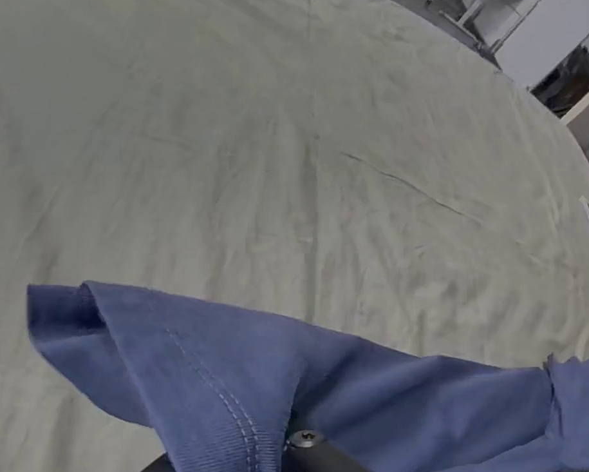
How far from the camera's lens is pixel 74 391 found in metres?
0.17

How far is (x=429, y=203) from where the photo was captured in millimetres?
412

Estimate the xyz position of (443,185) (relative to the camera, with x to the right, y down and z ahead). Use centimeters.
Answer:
(19.2, -6.6, 45.0)

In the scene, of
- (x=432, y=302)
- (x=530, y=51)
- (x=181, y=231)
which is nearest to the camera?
(x=181, y=231)

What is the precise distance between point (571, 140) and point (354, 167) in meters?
1.18

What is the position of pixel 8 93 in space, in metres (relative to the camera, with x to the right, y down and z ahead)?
(-0.250, -0.132, 0.244)

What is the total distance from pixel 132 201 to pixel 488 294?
384 millimetres

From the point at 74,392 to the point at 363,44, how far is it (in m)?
0.64

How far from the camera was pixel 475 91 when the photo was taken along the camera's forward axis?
2.408 ft

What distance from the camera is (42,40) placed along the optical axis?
11.49 inches

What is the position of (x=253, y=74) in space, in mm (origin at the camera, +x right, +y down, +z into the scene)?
(-43, -185, 393)

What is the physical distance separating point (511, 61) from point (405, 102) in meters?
3.19

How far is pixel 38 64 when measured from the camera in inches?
10.81

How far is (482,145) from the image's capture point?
0.59 m

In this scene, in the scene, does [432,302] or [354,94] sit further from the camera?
[354,94]

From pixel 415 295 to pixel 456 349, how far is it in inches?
2.70

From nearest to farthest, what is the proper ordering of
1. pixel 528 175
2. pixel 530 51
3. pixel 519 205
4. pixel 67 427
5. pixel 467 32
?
pixel 67 427
pixel 519 205
pixel 528 175
pixel 530 51
pixel 467 32

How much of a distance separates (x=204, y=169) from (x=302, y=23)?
374 mm

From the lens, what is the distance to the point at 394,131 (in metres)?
0.46

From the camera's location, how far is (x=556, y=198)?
67.0 cm

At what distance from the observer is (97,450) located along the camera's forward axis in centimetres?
16.2

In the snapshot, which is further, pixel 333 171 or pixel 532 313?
pixel 532 313
